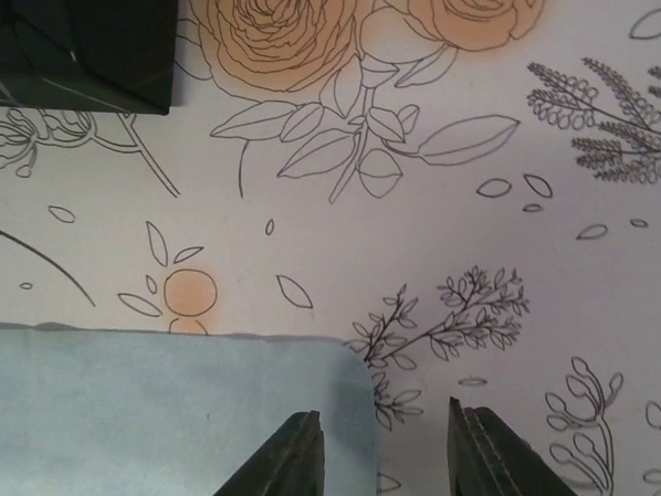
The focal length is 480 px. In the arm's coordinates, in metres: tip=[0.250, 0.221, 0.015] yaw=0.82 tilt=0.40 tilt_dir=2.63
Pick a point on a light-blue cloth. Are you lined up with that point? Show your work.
Light-blue cloth: pixel (88, 430)
Spot straight below the gripper: (399, 424)
Error right in the picture: about -0.074 m
Error up in the picture: about -0.005 m
Picture right, in the arm's axes = (cos(yaw), sin(yaw)) = (cos(0.82), sin(0.82)) = (0.682, 0.731)
Picture up, in the arm's axes = (-sin(yaw), cos(yaw)) = (-0.731, 0.682)
Move = error right * picture right + error up * picture up = -0.074 * (0.682, 0.731) + (-0.005) * (-0.731, 0.682) = (-0.047, -0.058) m
Goal = tip + move = (0.250, 0.221) + (-0.047, -0.058) = (0.203, 0.163) m
Distance to move = sqrt((-0.047)^2 + (-0.058)^2) = 0.075 m
Lined up (within 0.02 m)? 0.075 >= 0.02, so no
